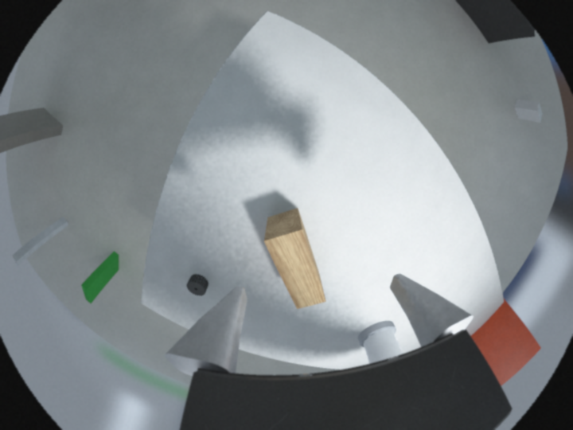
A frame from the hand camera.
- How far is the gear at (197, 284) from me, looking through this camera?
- 251 mm.
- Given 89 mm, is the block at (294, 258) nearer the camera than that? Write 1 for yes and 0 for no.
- 0
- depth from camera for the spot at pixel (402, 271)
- 276 mm.
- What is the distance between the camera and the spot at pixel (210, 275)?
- 266 mm.
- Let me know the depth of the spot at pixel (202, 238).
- 239 mm.
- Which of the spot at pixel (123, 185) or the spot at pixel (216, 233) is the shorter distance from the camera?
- The spot at pixel (216, 233).
